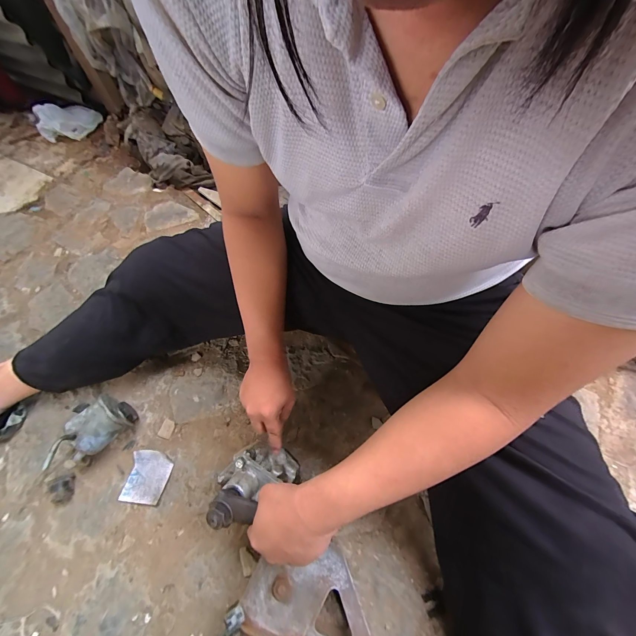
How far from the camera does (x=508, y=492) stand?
34.1cm

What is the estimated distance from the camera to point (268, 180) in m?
0.420

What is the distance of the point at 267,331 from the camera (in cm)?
46.5

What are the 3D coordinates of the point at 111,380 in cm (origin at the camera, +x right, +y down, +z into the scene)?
(-49.2, 14.9, 68.6)

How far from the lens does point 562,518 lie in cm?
31.5

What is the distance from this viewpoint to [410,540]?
529mm

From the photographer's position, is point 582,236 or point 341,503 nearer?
point 582,236

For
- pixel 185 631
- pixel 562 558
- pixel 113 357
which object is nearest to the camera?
pixel 562 558

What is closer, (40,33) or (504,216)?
(504,216)

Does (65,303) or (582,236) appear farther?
(65,303)

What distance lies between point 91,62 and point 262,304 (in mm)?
1041

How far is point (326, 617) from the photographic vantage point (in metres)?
0.476

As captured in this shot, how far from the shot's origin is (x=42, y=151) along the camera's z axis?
1.045 meters

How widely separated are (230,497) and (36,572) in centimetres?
43.4

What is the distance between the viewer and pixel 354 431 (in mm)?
635

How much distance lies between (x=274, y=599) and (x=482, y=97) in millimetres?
645

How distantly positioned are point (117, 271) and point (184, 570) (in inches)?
22.53

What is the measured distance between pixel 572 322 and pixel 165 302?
60.2 cm

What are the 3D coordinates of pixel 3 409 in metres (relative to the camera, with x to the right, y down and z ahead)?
(-0.638, 0.185, 0.584)

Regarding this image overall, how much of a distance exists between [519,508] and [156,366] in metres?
0.753

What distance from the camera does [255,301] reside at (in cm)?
46.4

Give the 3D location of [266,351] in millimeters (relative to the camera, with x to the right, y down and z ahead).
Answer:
(-82, 53, 460)

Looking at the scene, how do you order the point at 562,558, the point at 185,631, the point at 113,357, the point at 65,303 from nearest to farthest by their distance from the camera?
the point at 562,558, the point at 185,631, the point at 113,357, the point at 65,303
